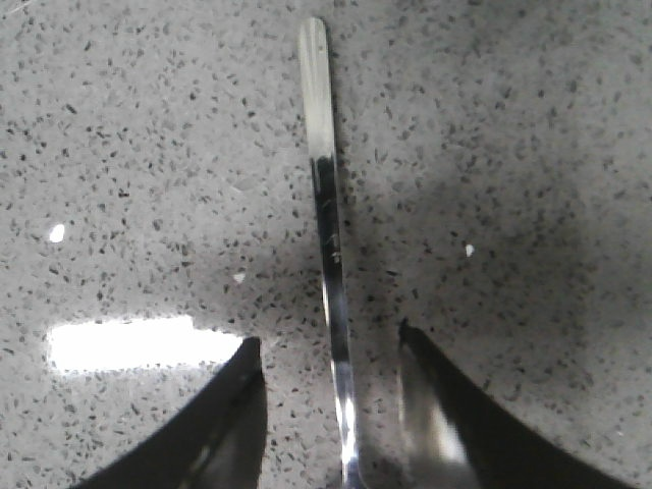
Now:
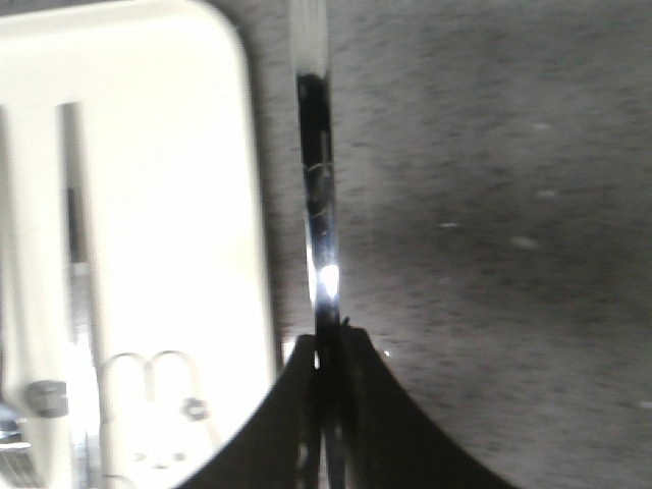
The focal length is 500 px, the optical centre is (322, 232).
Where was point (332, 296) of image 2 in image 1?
moved
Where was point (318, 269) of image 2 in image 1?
moved
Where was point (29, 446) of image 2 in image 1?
out of view
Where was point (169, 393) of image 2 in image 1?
out of view
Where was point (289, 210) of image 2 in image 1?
out of view
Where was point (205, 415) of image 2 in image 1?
out of view
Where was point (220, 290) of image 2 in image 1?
out of view
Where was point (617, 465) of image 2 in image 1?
out of view
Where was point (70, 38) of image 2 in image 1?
out of view
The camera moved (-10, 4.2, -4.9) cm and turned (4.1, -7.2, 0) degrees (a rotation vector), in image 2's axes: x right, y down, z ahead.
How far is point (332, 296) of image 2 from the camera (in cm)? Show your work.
In image 1: it moved, so can't triangulate
Depth ≈ 10.3 cm
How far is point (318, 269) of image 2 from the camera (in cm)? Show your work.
In image 1: it moved, so can't triangulate
Depth ≈ 10.0 cm
